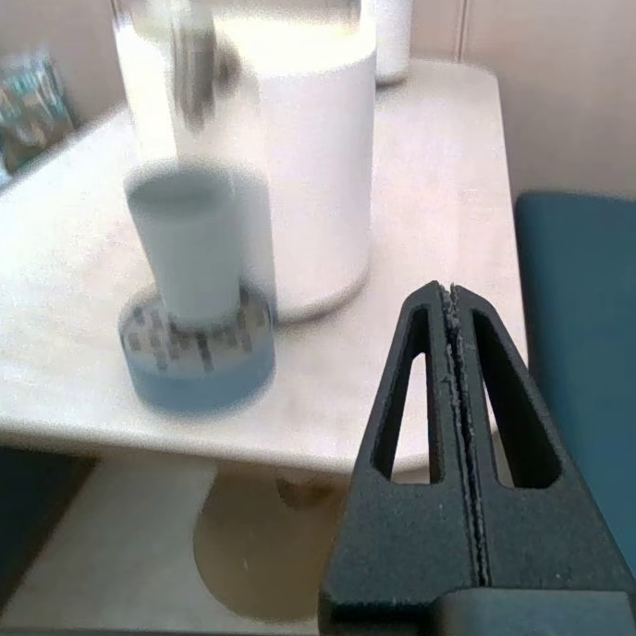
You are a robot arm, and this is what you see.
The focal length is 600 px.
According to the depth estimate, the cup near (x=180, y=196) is 45 centimetres from the camera.
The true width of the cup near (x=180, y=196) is 7 centimetres.
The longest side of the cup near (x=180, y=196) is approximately 12 centimetres.
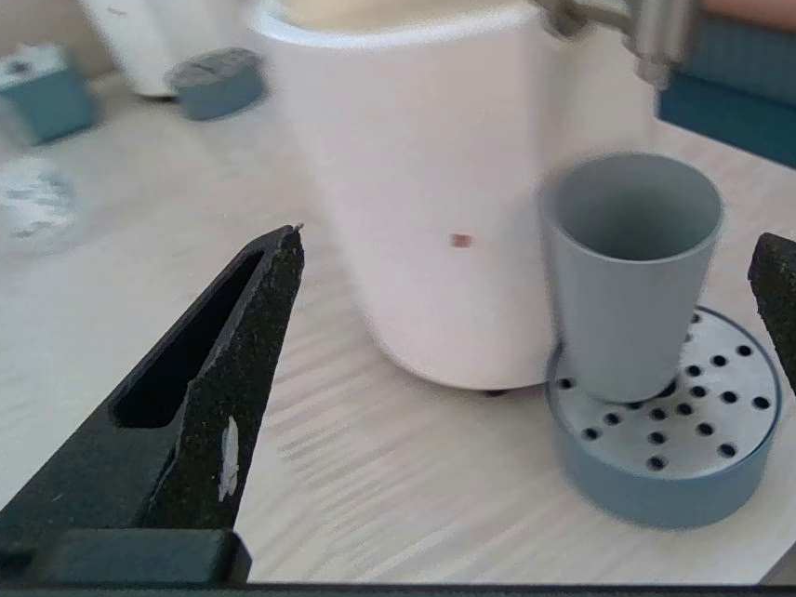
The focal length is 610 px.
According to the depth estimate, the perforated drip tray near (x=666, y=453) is 30 centimetres from the camera.
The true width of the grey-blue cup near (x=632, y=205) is 7 centimetres.
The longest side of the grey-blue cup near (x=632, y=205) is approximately 13 centimetres.
